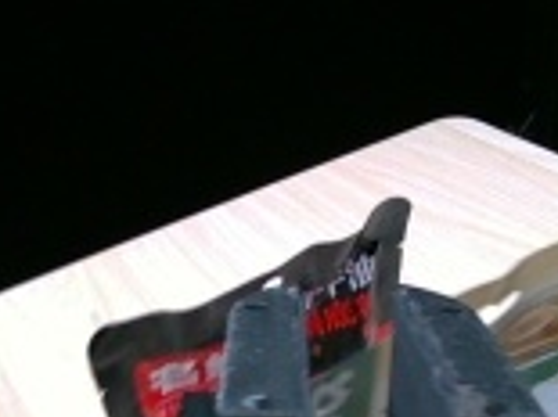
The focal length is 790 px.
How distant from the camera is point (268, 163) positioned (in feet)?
4.09

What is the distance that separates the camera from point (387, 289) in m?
0.28

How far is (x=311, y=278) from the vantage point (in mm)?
253

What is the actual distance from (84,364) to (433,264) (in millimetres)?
216

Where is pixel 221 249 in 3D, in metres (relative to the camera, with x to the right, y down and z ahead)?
(-0.038, 0.028, 0.518)

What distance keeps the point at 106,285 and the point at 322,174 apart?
0.626 feet

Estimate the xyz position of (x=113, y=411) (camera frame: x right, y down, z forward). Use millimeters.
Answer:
(-51, 62, 234)

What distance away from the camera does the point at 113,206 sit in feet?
3.71

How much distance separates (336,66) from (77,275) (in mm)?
816

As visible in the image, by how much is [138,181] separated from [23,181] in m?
0.17

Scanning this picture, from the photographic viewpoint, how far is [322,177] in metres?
0.59

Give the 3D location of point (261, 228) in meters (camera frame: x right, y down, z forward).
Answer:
(-0.012, 0.014, 0.537)

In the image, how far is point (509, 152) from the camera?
0.60 metres

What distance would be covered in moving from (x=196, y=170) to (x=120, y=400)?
3.142 feet

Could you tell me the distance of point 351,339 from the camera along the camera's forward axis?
274mm

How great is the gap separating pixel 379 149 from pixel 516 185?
11.6cm

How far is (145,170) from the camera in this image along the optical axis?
1.14m

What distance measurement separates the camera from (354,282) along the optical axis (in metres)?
0.27
